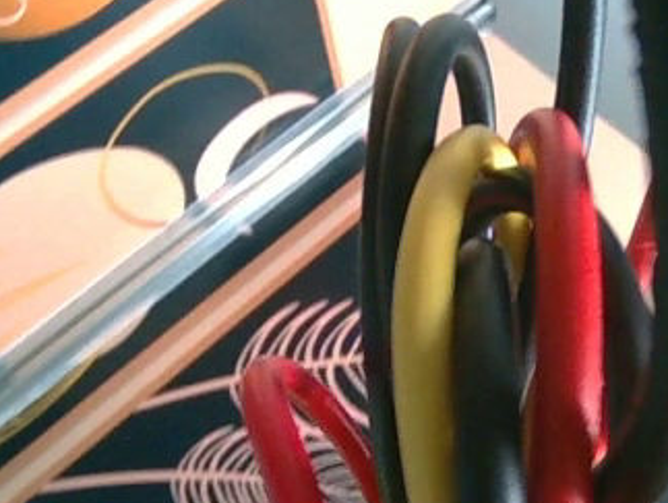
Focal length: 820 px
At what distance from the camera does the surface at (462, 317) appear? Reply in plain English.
The surface at (462, 317) appears at a camera distance of 6.3 cm.
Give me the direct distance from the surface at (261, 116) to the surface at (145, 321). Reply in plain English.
The 3D distance between the surface at (261, 116) and the surface at (145, 321) comes to 24.0 cm.
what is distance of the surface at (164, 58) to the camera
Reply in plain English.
The surface at (164, 58) sits 70.5 cm from the camera.
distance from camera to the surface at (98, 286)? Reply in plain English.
Measured from the camera, the surface at (98, 286) is 84.9 cm away.
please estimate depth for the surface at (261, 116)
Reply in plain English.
The z-distance from the camera to the surface at (261, 116) is 84.3 cm.
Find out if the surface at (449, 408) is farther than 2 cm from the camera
yes
